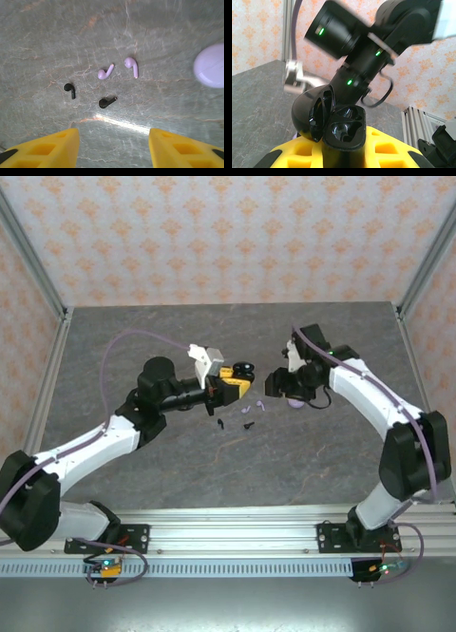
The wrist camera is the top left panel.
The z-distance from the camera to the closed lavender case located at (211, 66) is 14.9 centimeters.
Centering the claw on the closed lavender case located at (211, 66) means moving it 10.8 centimeters to the right and 2.3 centimeters up.
